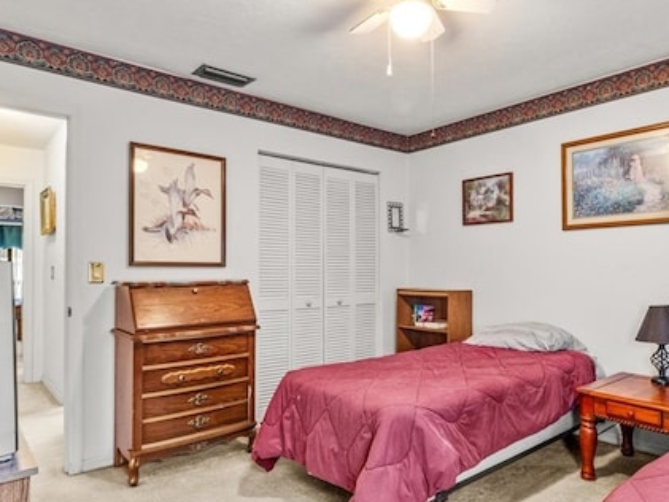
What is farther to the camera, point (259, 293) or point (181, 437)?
point (259, 293)

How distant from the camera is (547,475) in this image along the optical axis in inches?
110

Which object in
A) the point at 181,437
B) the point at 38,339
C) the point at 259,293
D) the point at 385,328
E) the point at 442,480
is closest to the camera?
the point at 442,480

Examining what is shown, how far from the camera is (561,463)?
9.70ft

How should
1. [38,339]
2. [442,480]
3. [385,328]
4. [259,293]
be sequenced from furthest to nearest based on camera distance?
[38,339] → [385,328] → [259,293] → [442,480]

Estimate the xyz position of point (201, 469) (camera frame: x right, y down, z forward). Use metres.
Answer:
(-0.81, 1.35, 3.14)

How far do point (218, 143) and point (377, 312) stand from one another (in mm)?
2058

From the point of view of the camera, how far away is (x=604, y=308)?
129 inches

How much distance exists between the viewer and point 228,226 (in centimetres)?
385

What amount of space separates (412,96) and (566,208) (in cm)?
144

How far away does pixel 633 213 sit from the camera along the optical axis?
124 inches

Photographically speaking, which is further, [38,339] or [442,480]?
[38,339]

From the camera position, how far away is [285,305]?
4.15 metres

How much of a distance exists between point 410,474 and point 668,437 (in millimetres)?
2039

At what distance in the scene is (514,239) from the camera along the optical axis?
3935 mm

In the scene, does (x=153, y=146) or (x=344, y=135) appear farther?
(x=344, y=135)

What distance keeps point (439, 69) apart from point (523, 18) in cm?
79

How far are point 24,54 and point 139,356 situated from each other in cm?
184

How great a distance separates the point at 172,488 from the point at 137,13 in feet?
8.41

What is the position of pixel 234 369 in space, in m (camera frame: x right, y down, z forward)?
(-0.62, 0.76, 3.26)

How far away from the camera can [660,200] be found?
3027 mm

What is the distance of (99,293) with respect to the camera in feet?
10.9

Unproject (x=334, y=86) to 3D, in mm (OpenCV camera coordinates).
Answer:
(18, -1187, 3719)
